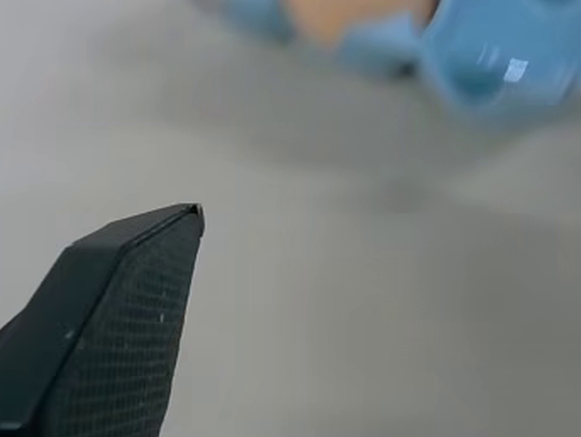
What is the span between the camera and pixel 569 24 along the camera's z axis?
17.6 centimetres

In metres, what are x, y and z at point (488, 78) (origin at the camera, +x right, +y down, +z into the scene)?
(0.052, -0.037, 0.170)

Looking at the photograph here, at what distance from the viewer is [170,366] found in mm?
92

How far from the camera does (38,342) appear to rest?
67 mm

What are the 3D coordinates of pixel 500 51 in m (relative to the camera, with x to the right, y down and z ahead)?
(0.056, -0.045, 0.171)

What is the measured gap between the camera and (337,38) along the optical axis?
0.176 metres

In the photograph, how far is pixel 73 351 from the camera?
6.6 cm

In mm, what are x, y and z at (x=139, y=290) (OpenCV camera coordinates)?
(-17, 8, 80)

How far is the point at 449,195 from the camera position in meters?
0.173

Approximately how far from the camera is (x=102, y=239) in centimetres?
8.2

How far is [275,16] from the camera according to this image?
18.8cm

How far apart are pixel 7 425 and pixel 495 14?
0.155m

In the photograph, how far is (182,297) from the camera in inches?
3.85
